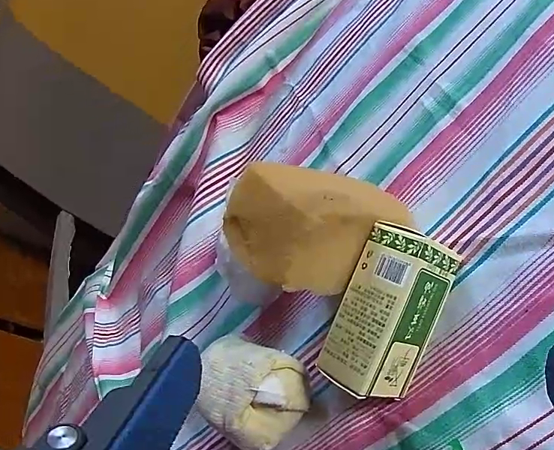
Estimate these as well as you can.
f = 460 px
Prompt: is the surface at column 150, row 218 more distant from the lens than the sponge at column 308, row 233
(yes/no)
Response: yes

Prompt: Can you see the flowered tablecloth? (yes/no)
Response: no

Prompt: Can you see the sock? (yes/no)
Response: yes

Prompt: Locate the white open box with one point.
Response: not in view

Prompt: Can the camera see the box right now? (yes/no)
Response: yes

